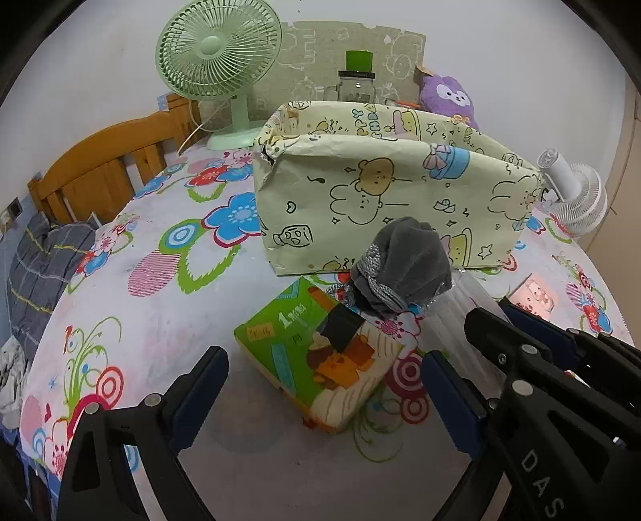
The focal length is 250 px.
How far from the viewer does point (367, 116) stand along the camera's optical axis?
0.686ft

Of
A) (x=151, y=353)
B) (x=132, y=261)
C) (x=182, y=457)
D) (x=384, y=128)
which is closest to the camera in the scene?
(x=182, y=457)

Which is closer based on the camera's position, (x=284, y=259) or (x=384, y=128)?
(x=284, y=259)

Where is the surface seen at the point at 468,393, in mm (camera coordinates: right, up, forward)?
(49, -39, 67)

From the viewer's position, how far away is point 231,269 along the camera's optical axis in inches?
7.15

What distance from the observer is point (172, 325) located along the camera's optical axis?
146mm

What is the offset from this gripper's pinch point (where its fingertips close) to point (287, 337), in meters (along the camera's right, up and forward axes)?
(-0.017, 0.007, -0.014)

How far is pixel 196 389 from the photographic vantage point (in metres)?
0.077

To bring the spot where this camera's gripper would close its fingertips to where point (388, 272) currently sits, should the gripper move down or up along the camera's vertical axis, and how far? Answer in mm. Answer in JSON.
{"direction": "up", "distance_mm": 39}

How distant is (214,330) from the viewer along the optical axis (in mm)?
145

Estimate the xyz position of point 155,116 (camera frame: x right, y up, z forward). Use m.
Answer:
(-0.426, 0.418, 0.412)

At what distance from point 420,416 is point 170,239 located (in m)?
0.254

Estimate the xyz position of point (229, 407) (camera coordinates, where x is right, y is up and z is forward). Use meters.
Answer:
(-0.050, -0.068, 0.113)

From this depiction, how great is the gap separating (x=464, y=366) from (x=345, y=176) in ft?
0.422

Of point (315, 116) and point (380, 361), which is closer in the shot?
point (380, 361)

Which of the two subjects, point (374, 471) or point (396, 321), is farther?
point (396, 321)

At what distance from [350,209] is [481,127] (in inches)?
27.32

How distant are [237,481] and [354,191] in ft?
0.529

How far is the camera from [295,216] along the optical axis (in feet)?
0.433

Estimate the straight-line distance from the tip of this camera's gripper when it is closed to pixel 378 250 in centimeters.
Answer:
5.9

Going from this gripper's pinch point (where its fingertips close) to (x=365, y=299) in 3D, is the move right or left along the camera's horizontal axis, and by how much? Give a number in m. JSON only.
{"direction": "right", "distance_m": 0.027}

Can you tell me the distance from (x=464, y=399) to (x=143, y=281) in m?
0.232

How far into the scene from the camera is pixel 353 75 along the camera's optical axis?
0.333 m

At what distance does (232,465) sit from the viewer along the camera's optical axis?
91 mm

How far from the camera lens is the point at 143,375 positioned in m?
0.119

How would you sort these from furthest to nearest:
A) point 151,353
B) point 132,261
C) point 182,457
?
point 132,261
point 151,353
point 182,457

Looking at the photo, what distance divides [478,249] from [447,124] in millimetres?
161
